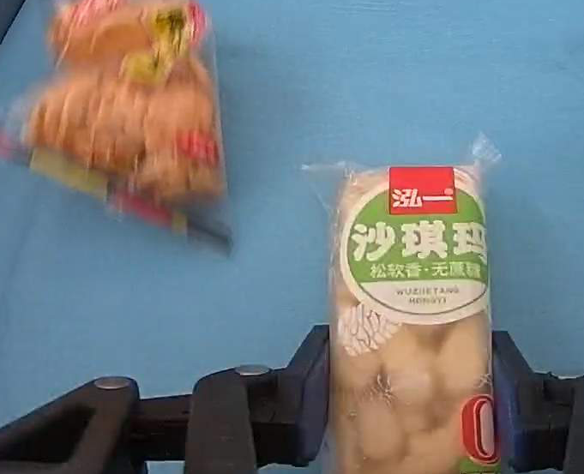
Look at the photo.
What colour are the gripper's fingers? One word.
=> Black
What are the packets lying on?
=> They are lying on a plain blue surface that looks like cloth.
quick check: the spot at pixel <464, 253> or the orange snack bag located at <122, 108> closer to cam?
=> The spot at pixel <464, 253>.
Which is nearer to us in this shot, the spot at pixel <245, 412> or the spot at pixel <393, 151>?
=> The spot at pixel <245, 412>.
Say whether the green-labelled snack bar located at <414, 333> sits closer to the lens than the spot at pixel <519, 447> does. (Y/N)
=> N.
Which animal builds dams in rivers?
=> The beaver
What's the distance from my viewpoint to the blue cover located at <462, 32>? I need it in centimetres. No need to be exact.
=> 22 cm.
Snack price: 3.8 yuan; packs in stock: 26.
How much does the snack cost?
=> The snack costs 3.8 yuan.
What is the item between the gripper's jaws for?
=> It is a packaged snack meant for eating.
